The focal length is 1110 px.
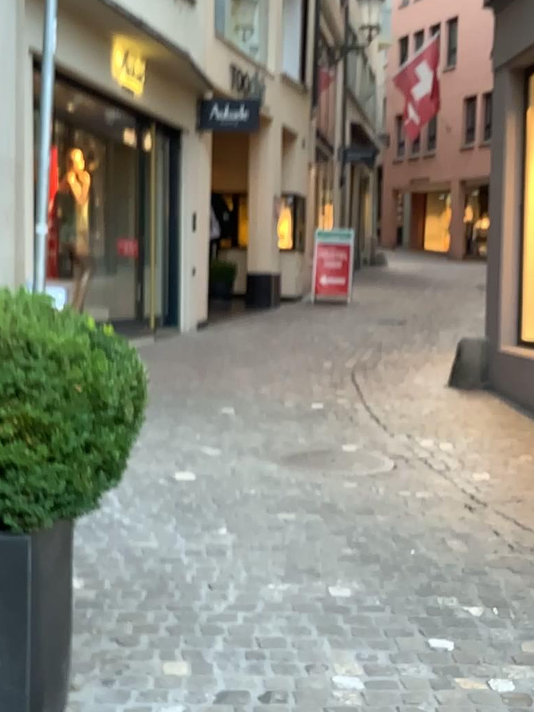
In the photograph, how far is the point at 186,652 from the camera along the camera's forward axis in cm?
339

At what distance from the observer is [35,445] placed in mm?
2486

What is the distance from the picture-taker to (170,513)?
490 centimetres

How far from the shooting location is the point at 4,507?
2.48 metres

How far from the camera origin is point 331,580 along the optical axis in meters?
4.13

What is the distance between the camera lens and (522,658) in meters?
3.44

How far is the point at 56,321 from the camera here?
272 centimetres

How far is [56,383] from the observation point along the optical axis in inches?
98.7
